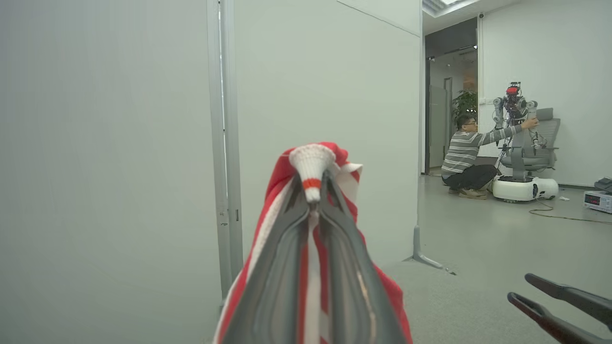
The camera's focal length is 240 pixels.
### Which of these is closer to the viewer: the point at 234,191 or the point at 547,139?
the point at 234,191

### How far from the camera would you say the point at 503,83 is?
108.2 in

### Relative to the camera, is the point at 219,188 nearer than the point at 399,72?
yep

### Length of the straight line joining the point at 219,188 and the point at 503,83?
139.6 in

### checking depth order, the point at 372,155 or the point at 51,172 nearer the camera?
the point at 51,172

